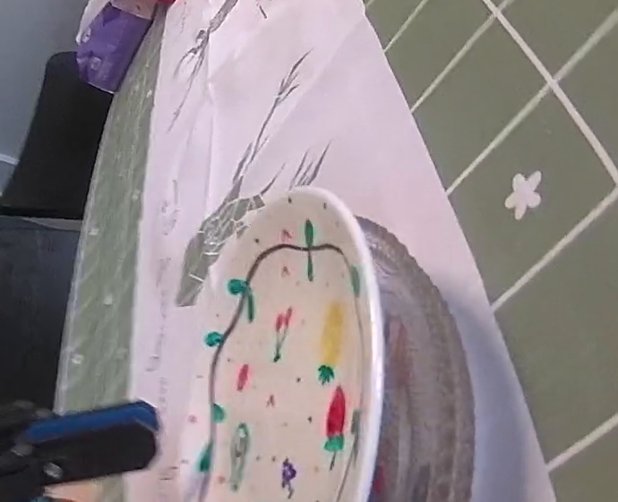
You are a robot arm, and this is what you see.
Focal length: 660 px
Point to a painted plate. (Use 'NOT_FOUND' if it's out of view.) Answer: [287, 371]
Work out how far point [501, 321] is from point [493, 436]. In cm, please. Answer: roughly 3.0 centimetres
